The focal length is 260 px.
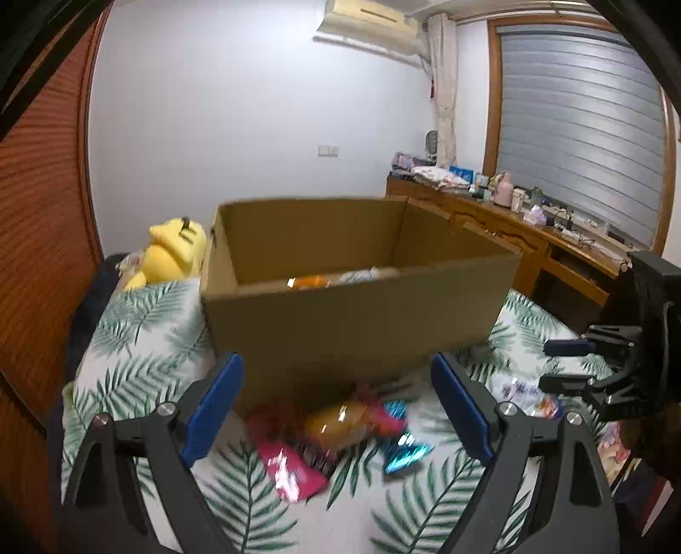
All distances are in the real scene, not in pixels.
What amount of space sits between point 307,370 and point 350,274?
25.6 centimetres

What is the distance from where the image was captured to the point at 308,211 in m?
0.365

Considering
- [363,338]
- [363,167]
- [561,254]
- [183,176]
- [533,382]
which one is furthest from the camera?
[363,167]

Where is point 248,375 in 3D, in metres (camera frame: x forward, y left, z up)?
(0.163, 0.061, -0.063)

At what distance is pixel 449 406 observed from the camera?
88 millimetres

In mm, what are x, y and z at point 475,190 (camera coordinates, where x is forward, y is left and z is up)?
(1680, -1024, 691)

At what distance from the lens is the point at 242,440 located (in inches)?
6.69

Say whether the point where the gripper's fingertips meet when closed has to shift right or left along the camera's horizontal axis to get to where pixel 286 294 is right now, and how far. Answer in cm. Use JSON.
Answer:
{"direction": "left", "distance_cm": 2.8}

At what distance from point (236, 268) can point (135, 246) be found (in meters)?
1.910

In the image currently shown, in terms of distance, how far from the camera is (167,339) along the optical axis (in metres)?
0.255

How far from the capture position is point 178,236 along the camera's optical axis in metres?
0.799

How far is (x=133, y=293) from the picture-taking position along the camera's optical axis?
0.325 m

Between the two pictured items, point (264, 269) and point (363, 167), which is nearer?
point (264, 269)

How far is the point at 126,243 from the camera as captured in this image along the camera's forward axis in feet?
5.009

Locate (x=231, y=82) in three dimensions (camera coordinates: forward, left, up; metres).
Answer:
(1.330, 0.760, 1.418)

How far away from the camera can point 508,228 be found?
1.251 metres

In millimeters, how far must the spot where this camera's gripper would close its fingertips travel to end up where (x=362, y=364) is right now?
83

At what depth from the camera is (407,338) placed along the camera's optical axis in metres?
0.212

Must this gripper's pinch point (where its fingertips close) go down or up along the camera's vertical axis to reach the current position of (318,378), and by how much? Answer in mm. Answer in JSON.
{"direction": "down", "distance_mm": 39}

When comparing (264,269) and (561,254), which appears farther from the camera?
(561,254)

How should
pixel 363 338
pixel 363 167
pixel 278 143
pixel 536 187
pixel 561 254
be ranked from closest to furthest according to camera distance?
pixel 363 338, pixel 561 254, pixel 536 187, pixel 278 143, pixel 363 167

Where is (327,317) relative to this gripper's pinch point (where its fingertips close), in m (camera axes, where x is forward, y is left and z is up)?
(0.031, 0.007, 0.013)

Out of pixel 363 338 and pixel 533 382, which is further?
pixel 533 382

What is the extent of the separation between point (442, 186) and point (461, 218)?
0.903ft

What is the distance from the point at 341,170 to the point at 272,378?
2.135 meters

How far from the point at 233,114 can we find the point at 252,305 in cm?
193.3

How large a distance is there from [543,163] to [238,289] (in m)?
1.999
